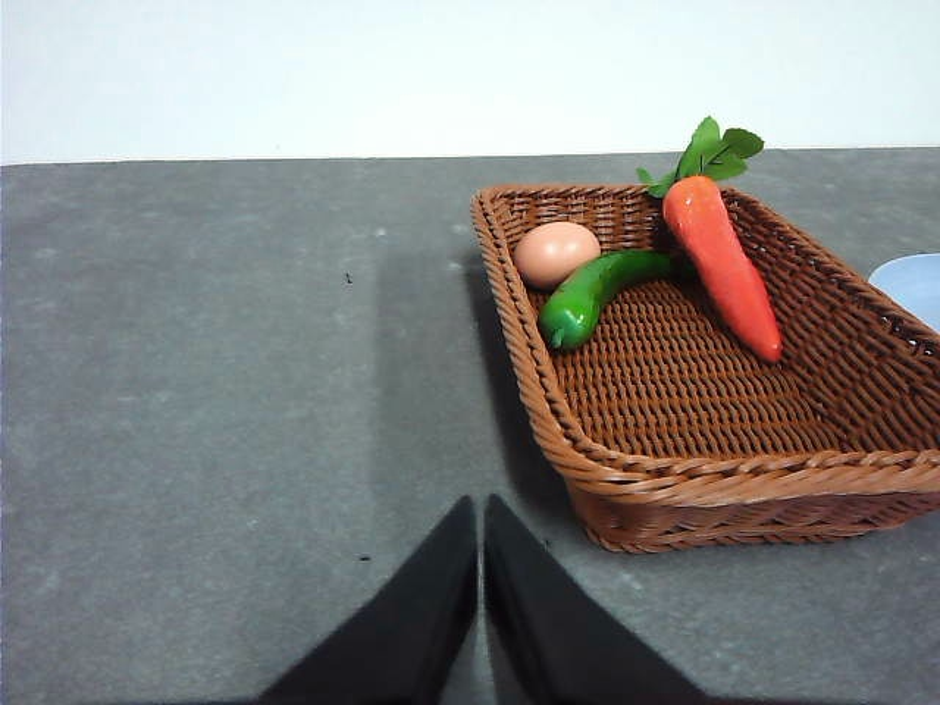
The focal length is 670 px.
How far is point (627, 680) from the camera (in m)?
0.068
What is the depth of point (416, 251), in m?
0.517
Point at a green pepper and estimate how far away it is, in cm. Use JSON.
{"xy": [569, 315], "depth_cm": 35.7}
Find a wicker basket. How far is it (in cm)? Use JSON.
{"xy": [683, 441], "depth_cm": 31.8}
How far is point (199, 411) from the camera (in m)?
0.341
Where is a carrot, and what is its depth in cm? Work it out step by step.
Pixel: (693, 206)
Endpoints: (702, 283), (749, 260)
Apparent size = sqrt((749 - 702)^2 + (283 - 260)^2) = 52 px
Real size: about 3.0 cm
Distance = focal length * real size / apparent size = 670 * 3.0 / 52 = 38.7 cm
